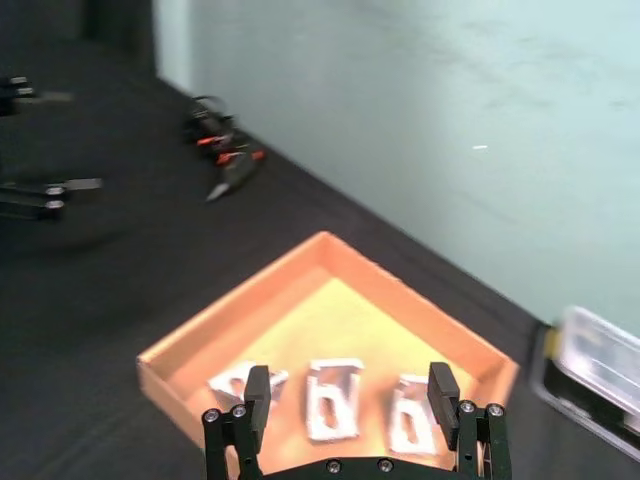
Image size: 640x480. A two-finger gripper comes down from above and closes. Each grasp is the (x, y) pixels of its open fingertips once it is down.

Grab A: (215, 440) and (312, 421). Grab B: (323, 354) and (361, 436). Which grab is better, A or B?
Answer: B

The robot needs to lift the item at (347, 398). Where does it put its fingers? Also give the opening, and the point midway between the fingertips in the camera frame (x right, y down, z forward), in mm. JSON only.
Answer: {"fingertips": [[284, 396], [368, 391]], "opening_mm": 64, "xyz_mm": [6, 110, 282]}

